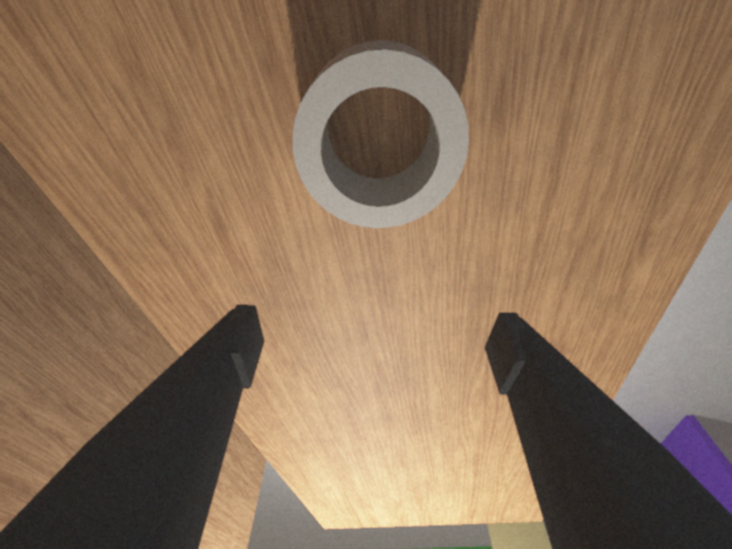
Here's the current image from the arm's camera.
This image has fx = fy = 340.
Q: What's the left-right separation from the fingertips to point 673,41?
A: 7.6 inches right
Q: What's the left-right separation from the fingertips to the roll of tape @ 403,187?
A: 0.9 inches right
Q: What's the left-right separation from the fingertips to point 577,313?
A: 9.1 inches right
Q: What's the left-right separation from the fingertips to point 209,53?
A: 4.2 inches left
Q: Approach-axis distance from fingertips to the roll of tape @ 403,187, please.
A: 6.4 inches
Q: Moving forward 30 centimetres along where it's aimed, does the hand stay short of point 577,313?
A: no
